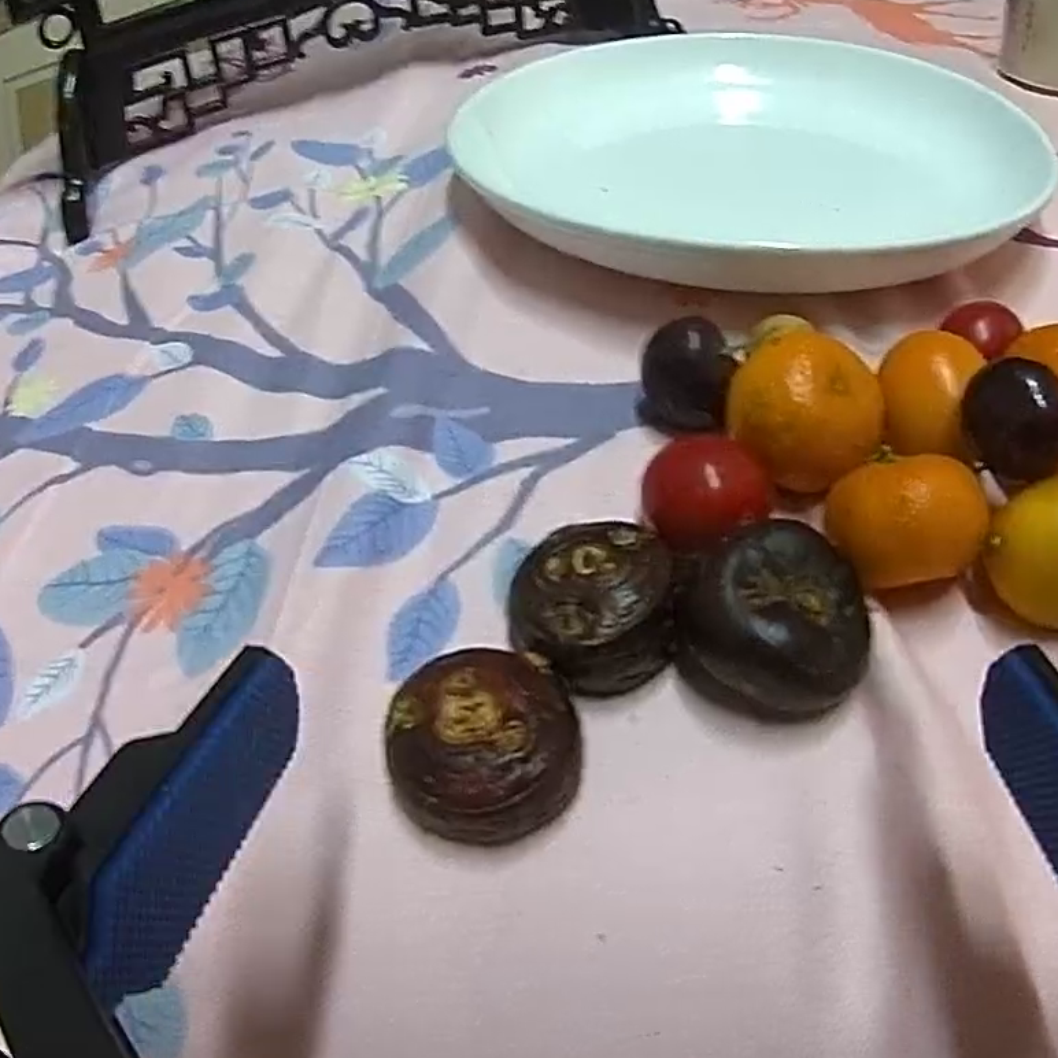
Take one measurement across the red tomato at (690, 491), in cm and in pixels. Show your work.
Real size ≈ 2.9 cm
Edges: (644, 514), (756, 461)
Size in pixels = √((756 − 644)² + (514 − 461)²) = 124 px
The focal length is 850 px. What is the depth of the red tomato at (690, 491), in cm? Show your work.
Distance from the camera = focal length × real size / size in pixels = 850 × 2.9 / 124 = 19.9 cm
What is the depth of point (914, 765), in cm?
15.5
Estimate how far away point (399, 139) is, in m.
0.42
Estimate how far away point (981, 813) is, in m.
0.14
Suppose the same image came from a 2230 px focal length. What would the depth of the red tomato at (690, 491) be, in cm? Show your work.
Distance from the camera = focal length × real size / size in pixels = 2230 × 2.9 / 124 = 52.2 cm
